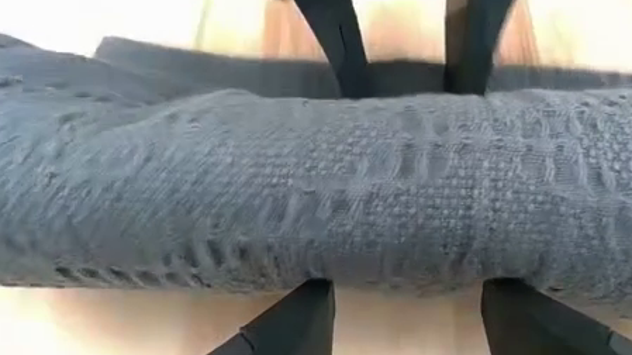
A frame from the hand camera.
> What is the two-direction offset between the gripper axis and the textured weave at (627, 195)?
41 mm right / 28 mm up
